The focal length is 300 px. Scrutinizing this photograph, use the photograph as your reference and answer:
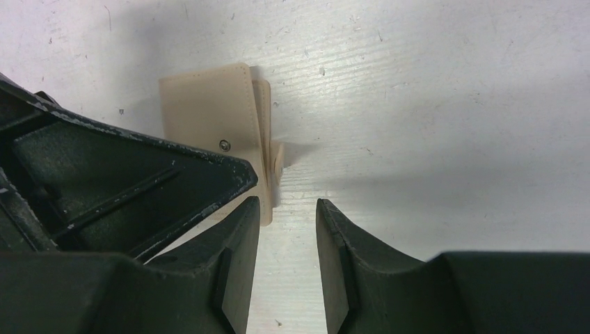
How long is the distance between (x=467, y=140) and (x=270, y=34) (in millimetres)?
137

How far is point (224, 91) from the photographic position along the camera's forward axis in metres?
0.21

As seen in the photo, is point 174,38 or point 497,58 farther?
point 174,38

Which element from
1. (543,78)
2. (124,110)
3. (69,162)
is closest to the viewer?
(69,162)

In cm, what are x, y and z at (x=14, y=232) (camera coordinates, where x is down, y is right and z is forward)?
(2.1, -9.0, 9.6)

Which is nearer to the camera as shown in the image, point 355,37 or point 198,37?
point 355,37

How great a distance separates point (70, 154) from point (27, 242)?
1.28 inches

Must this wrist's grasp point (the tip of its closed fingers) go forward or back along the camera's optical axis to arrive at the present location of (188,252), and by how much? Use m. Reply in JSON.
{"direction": "back", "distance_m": 0.070}

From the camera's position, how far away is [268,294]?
0.24m

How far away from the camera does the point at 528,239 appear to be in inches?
6.94

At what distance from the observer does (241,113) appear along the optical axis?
211mm

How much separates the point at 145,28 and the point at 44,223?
0.17m

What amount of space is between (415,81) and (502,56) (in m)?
0.04

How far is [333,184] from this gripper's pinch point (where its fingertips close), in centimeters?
6.3

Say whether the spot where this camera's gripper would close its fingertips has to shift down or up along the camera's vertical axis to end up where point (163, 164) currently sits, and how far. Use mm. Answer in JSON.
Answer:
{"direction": "up", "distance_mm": 19}

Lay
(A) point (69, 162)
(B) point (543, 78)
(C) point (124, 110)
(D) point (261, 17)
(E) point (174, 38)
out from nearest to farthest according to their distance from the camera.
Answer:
(A) point (69, 162), (B) point (543, 78), (D) point (261, 17), (E) point (174, 38), (C) point (124, 110)

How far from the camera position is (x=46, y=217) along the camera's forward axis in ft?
0.34

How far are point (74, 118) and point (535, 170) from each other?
8.88 inches

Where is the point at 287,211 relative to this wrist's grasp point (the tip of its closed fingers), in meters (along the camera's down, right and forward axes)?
(0.014, -0.001, 0.068)

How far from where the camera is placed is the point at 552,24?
15.3 cm

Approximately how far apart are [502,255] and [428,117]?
0.16 m

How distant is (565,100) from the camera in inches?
6.21

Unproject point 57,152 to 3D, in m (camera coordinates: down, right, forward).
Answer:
(-0.005, -0.086, 0.109)

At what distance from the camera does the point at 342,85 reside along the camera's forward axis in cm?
18.9

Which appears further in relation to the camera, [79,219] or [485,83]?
[485,83]

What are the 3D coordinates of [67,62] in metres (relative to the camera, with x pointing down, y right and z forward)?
(-0.086, -0.187, 0.247)

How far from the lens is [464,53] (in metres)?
0.17
